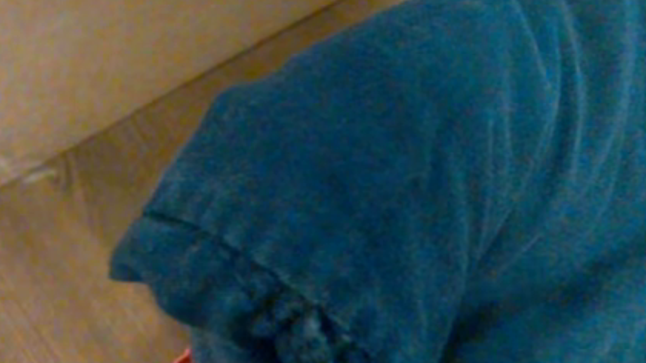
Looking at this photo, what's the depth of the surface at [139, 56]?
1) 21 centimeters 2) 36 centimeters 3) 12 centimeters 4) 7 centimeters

2)

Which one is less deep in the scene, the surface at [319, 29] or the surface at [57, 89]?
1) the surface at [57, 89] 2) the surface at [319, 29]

1)

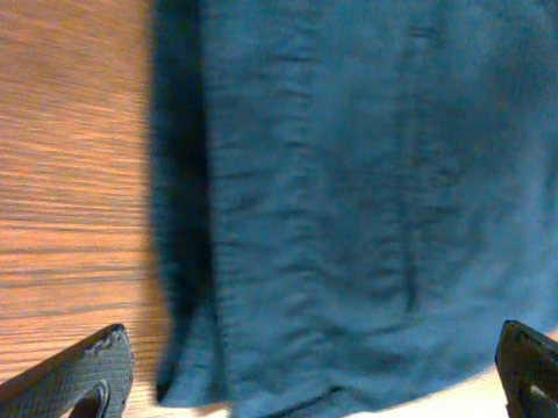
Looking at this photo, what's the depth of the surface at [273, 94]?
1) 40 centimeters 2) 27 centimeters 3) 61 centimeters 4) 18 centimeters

4)

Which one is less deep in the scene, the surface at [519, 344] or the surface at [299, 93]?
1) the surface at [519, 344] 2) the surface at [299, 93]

1)

